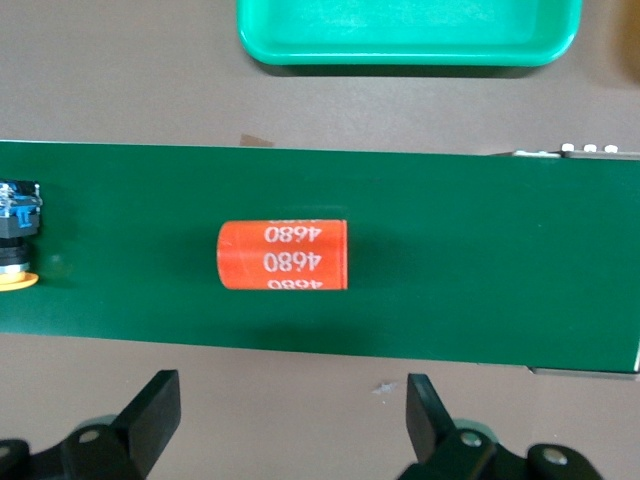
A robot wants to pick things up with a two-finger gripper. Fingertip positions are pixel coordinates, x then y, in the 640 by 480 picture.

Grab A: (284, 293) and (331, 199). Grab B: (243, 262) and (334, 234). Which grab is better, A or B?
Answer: A

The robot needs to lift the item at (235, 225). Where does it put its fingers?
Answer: [[285, 199], [291, 294]]

